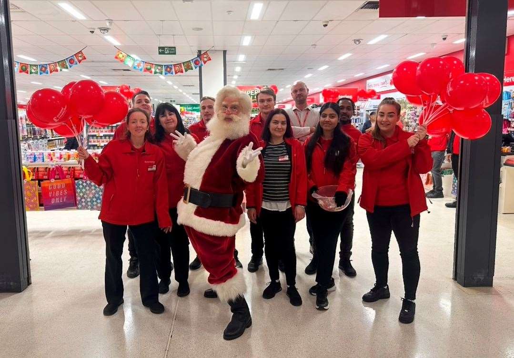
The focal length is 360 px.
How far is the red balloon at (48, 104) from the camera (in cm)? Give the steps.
Edges: (29, 104), (67, 104)
Actual size ≈ 26.1 cm
Size in pixels = 67 - 29 = 38 px
Depth = focal length · actual size / size in pixels = 360 · 26.1 / 38 = 247.3 cm
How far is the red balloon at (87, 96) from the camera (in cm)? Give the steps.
Edges: (86, 79), (86, 118)
Actual size ≈ 27.6 cm
Size in pixels = 118 - 79 = 39 px
Depth = focal length · actual size / size in pixels = 360 · 27.6 / 39 = 254.8 cm
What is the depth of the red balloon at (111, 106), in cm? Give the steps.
Edges: (119, 93), (100, 126)
Actual size ≈ 30.2 cm
Size in pixels = √((119 - 100)² + (126 - 93)²) = 38 px
Depth = focal length · actual size / size in pixels = 360 · 30.2 / 38 = 286.1 cm
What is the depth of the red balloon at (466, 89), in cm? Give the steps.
Edges: (446, 91), (487, 91)
Actual size ≈ 25.6 cm
Size in pixels = 487 - 446 = 41 px
Depth = focal length · actual size / size in pixels = 360 · 25.6 / 41 = 224.8 cm
